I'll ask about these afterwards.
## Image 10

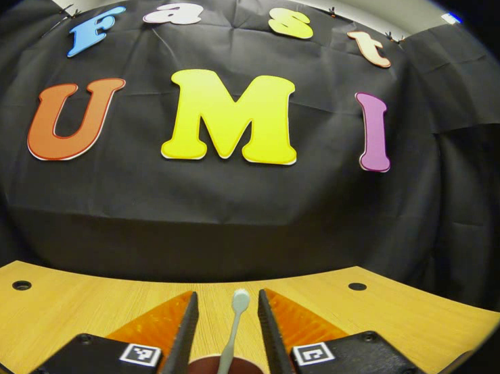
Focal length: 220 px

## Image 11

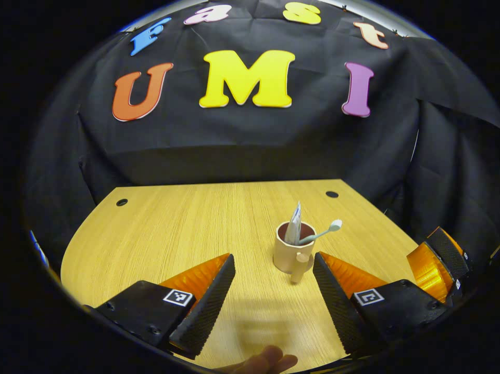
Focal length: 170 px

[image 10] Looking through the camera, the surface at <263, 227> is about 500 mm away.
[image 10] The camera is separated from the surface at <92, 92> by 409 mm.
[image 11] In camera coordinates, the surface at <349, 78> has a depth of 389 mm.
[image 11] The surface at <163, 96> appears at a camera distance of 457 mm.
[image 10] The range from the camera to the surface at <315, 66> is 600 mm.
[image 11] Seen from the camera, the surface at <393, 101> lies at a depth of 406 mm.
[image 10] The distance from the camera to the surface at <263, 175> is 513 mm.
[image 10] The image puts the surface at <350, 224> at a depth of 586 mm.
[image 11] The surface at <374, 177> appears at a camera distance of 612 mm.
